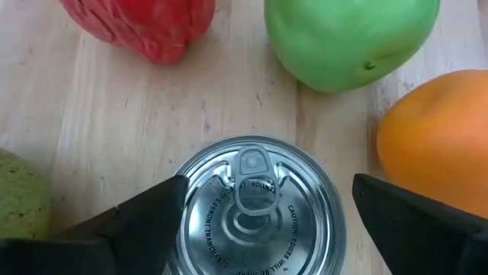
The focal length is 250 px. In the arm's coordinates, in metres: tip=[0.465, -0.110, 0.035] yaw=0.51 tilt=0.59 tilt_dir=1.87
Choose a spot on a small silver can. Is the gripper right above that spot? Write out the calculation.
Small silver can: pixel (252, 210)
Spot straight below the gripper: (261, 184)
Gap right in the image ≈ -0.006 m
Gap up in the image ≈ -0.013 m
Image right, in the arm's axes = (cos(yaw), sin(yaw)) = (cos(0.51), sin(0.51)) = (0.873, 0.488)
Image up, in the arm's axes = (-sin(yaw), cos(yaw)) = (-0.488, 0.873)
Move = gap right × image right + gap up × image up = -0.006 × (0.873, 0.488) + (-0.013) × (-0.488, 0.873) = (0.001, -0.014) m
Goal = tip + move = (0.465, -0.110) + (0.001, -0.014) = (0.466, -0.124) m
Distance to move = √(0.001² + (-0.014)²) = 0.014 m
Lined up (within 0.02 m)? 0.014 < 0.02, so yes
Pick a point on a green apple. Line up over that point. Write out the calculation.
Green apple: pixel (351, 38)
Spot straight below the gripper: (261, 184)
Gap right in the image ≈ 0.029 m
Gap up in the image ≈ 0.057 m
Image right, in the arm's axes = (cos(yaw), sin(yaw)) = (cos(0.51), sin(0.51)) = (0.873, 0.488)
Image up, in the arm's axes = (-sin(yaw), cos(yaw)) = (-0.488, 0.873)
Move = gap right × image right + gap up × image up = 0.029 × (0.873, 0.488) + 0.057 × (-0.488, 0.873) = (-0.002, 0.064) m
Goal = tip + move = (0.465, -0.110) + (-0.002, 0.064) = (0.463, -0.046) m
Distance to move = √((-0.002)² + 0.064²) = 0.064 m
Already lined up (within 0.02 m)? 0.064 ≥ 0.02, so no
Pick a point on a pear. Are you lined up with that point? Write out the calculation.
Pear: pixel (19, 199)
Spot straight below the gripper: (261, 184)
Gap right in the image ≈ -0.098 m
Gap up in the image ≈ -0.007 m
Image right, in the arm's axes = (cos(yaw), sin(yaw)) = (cos(0.51), sin(0.51)) = (0.873, 0.488)
Image up, in the arm's axes = (-sin(yaw), cos(yaw)) = (-0.488, 0.873)
Move = gap right × image right + gap up × image up = -0.098 × (0.873, 0.488) + (-0.007) × (-0.488, 0.873) = (-0.082, -0.054) m
Goal = tip + move = (0.465, -0.110) + (-0.082, -0.054) = (0.383, -0.164) m
Distance to move = √((-0.082)² + (-0.054)²) = 0.098 m
Lined up (within 0.02 m)? 0.098 ≥ 0.02, so no
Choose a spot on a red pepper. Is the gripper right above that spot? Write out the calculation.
Red pepper: pixel (146, 24)
Spot straight below the gripper: (261, 184)
Gap right in the image ≈ -0.054 m
Gap up in the image ≈ 0.062 m
Image right, in the arm's axes = (cos(yaw), sin(yaw)) = (cos(0.51), sin(0.51)) = (0.873, 0.488)
Image up, in the arm's axes = (-sin(yaw), cos(yaw)) = (-0.488, 0.873)
Move = gap right × image right + gap up × image up = -0.054 × (0.873, 0.488) + 0.062 × (-0.488, 0.873) = (-0.077, 0.028) m
Goal = tip + move = (0.465, -0.110) + (-0.077, 0.028) = (0.388, -0.082) m
Distance to move = √((-0.077)² + 0.028²) = 0.082 m
Lined up (within 0.02 m)? 0.082 ≥ 0.02, so no
